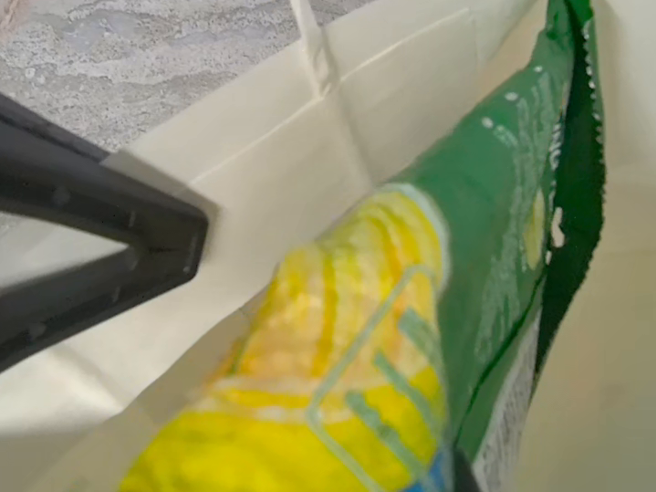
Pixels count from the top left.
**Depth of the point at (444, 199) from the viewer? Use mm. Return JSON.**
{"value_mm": 82}

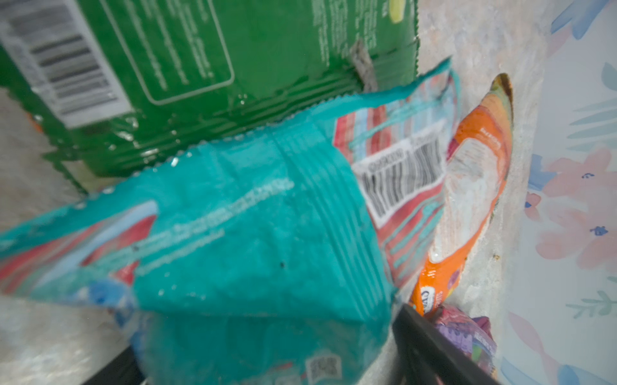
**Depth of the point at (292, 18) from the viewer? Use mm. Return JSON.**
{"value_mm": 60}

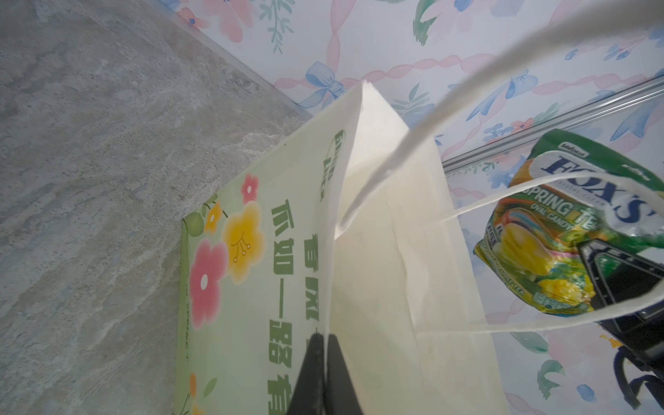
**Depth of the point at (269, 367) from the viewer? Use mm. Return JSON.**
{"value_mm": 113}

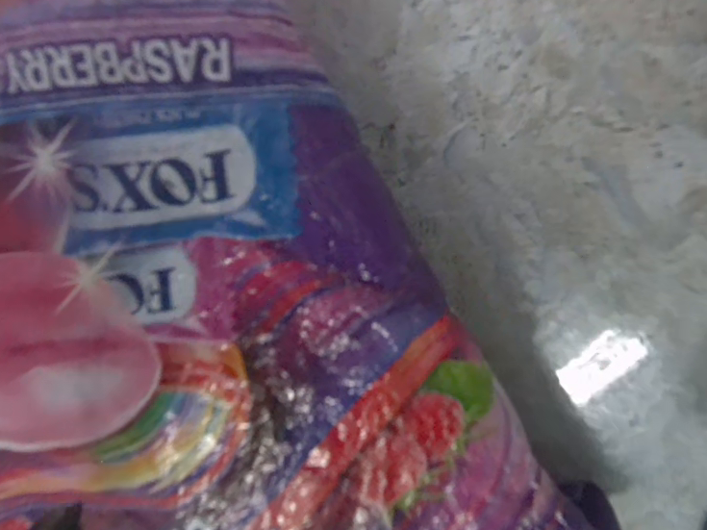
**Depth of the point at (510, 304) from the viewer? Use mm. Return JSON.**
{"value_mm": 112}

